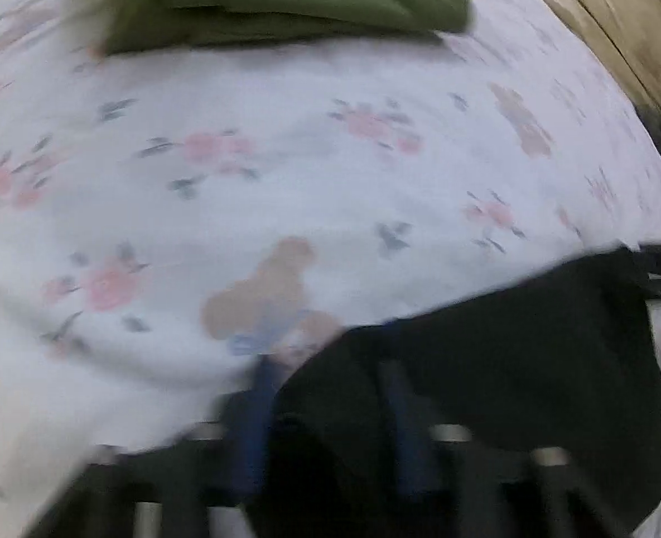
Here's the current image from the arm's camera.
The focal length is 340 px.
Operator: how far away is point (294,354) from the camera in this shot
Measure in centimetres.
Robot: 12.4cm.
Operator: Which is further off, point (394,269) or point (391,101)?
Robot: Point (391,101).
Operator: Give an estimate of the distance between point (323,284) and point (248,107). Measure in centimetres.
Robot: 9.8cm.
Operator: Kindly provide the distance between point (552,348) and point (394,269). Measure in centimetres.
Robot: 9.0cm.
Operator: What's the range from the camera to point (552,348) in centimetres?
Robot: 14.0cm.
